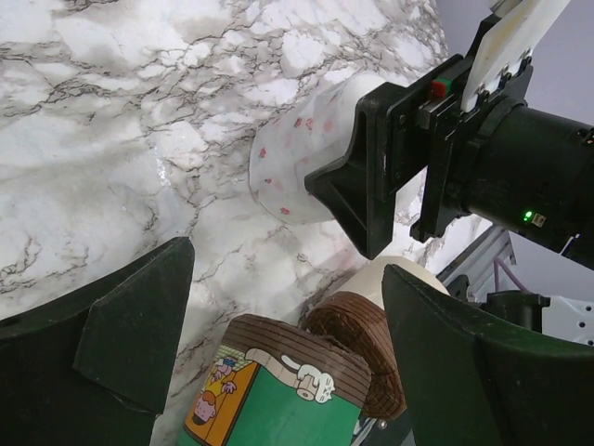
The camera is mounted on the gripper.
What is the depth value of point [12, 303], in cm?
21.5 cm
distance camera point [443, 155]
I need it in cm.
16.4 cm
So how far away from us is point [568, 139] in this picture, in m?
0.149 m
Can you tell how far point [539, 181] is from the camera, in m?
0.153 m
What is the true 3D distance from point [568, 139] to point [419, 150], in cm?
6.0 cm
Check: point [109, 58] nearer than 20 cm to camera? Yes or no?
no
